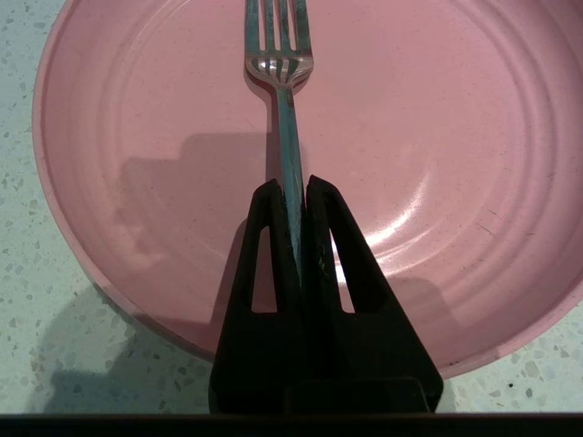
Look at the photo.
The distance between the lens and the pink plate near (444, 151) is 15.3 cm.
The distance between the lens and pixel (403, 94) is 15.9 cm.
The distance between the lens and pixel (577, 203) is 13.7 cm.
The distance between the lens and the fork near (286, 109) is 14.7 cm.
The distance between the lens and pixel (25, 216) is 13.9 cm.
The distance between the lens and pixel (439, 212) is 14.6 cm.
